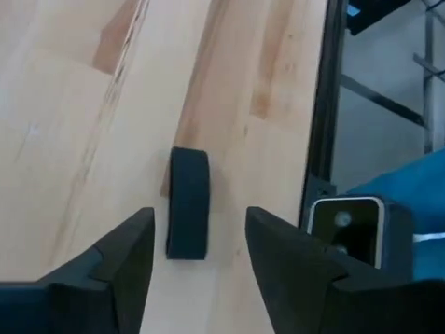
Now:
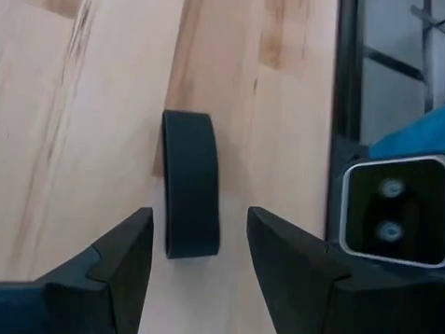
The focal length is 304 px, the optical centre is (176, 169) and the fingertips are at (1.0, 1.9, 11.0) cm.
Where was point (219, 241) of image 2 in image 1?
[206, 249]
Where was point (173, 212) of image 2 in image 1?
[174, 224]
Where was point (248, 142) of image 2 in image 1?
[236, 176]
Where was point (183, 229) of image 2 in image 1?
[180, 237]
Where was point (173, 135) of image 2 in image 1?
[178, 166]
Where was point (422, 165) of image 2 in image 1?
[364, 203]
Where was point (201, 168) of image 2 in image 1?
[197, 193]
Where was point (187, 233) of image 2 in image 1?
[182, 241]
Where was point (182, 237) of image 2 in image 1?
[179, 243]
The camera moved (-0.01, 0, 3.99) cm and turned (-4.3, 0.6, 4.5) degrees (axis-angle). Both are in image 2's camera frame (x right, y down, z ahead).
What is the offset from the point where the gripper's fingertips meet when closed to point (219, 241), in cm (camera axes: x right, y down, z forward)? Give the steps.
In image 1: (206, 249)
Lens distortion: small
With the camera's turn undone = (206, 249) rotated by (4.3, -0.6, -4.5) degrees = (208, 223)
Shift in y = 223 − 241 = -18 px
Pixels from centre = 223 − 169 = 54 px
Depth = (focal length × move down − pixels from centre × move ahead) ÷ shift = (304 × 0 − 54 × 3.99) ÷ (-18) = (0 − 215.46) ÷ (-18) = -215.46 ÷ (-18) = 12.0 cm
Right of the camera = (x − centre x) × depth ÷ focal length = (219 − 176) × 12.0 ÷ 304 = 1.7 cm
Down from the camera = (y − centre y) × depth ÷ focal length = (241 − 169) × 12.0 ÷ 304 = 2.8 cm
From the fingertips = (right, down, depth) − fingertips = (1.7, 2.8, 12.0) − (1.0, 1.9, 11.0) = (0.7, 0.9, 1.0) cm
Is that point where the fingertips would close? maybe
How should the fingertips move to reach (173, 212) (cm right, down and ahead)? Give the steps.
In image 1: (174, 224)
Lens distortion: small
With the camera's turn undone = (174, 224) rotated by (4.3, -0.6, -4.5) degrees = (174, 201)
Shift in y = 201 − 212 = -11 px
Pixels from centre = 201 − 169 = 32 px
Depth = (focal length × move down − pixels from centre × move ahead) ÷ shift = (304 × 0 − 32 × 3.99) ÷ (-11) = (0 − 127.68) ÷ (-11) = -127.68 ÷ (-11) = 11.6 cm
Right of the camera = (x − centre x) × depth ÷ focal length = (173 − 176) × 11.6 ÷ 304 = -0.1 cm
Down from the camera = (y − centre y) × depth ÷ focal length = (212 − 169) × 11.6 ÷ 304 = 1.6 cm
From the fingertips = (right, down, depth) − fingertips = (-0.1, 1.6, 11.6) − (1.0, 1.9, 11.0) = (-1.1, -0.3, 0.6) cm
Is that point where the fingertips would close? maybe
